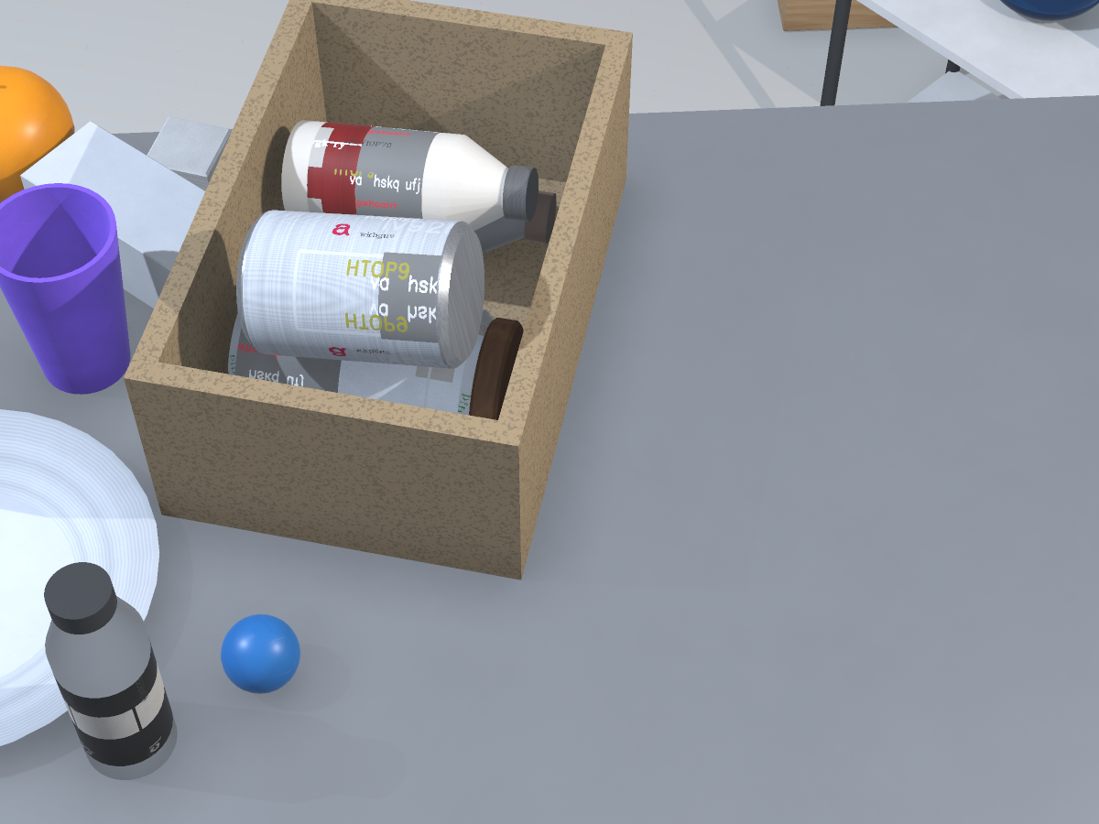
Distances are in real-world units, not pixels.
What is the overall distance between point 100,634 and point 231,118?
5.725 feet

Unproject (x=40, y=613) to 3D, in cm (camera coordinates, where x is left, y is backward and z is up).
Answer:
(26.5, -102.1, -10.5)

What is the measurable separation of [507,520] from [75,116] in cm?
171.5

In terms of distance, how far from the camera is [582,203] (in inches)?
40.94

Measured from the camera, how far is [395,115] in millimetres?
1196

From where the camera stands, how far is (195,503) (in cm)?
104.7

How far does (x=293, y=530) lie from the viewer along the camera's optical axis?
104.8cm

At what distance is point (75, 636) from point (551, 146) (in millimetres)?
459

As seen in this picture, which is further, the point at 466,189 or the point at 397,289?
the point at 466,189

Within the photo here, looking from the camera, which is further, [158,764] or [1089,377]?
[1089,377]

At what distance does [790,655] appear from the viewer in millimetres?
1011

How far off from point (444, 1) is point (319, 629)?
1.793m

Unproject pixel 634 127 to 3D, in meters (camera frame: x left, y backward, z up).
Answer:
(-0.054, -1.244, 0.180)

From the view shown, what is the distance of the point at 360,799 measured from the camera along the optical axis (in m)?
0.962

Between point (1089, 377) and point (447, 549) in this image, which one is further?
point (1089, 377)

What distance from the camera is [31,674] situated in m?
0.995

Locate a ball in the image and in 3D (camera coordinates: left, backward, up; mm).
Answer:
(260, 654), at (143, -969, -120)

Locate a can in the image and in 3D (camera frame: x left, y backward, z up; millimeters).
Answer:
[361,287], at (92, -957, 61)

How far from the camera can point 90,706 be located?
0.909m
